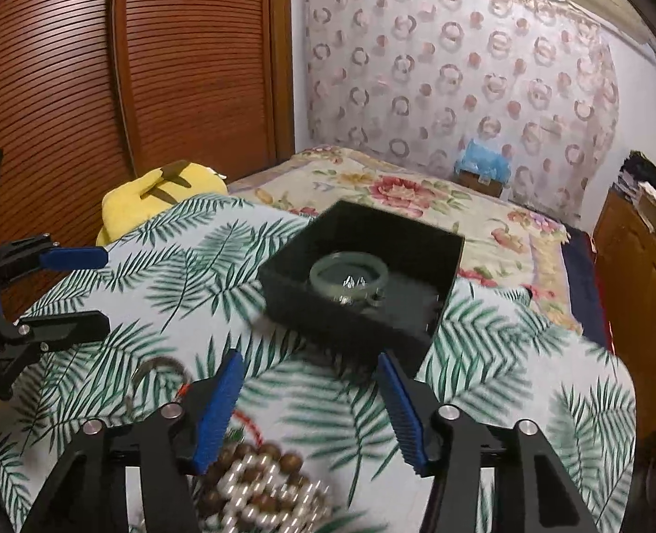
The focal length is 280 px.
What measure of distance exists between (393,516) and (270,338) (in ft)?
0.525

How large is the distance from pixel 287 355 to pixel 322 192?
929 mm

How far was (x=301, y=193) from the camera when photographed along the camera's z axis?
40.37 inches

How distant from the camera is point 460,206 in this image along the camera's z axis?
1.055m

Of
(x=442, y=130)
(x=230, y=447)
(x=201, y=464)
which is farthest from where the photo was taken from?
(x=442, y=130)

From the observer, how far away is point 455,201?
1.074m

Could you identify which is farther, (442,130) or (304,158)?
(442,130)

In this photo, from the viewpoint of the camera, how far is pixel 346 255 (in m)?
0.281

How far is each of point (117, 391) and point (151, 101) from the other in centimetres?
90.7

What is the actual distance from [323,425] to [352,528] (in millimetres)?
73

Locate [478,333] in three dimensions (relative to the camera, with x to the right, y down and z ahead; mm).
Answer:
(132, 56, 218)

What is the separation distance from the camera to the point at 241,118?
1.063m

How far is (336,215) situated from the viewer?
275 mm

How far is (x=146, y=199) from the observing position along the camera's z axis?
22.94 inches

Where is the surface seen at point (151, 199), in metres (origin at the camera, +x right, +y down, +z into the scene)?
(-0.434, -0.176, 0.597)

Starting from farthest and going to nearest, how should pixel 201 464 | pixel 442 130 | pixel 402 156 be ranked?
1. pixel 402 156
2. pixel 442 130
3. pixel 201 464

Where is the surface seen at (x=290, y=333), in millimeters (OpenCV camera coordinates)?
(-30, 54, 222)

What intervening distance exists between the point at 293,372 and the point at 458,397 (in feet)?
0.404

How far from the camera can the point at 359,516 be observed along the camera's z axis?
0.115 metres

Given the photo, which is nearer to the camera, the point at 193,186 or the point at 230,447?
the point at 230,447

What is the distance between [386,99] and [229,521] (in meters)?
2.172

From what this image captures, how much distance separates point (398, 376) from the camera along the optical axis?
0.314ft

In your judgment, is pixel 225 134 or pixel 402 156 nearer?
pixel 225 134
